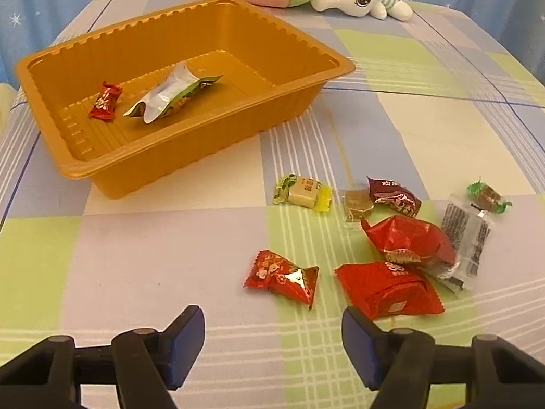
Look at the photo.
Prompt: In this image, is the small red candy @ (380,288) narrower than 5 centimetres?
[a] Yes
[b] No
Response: [a] Yes

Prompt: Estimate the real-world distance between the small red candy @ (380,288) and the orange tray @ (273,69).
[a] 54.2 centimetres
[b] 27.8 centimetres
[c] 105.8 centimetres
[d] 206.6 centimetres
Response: [b] 27.8 centimetres

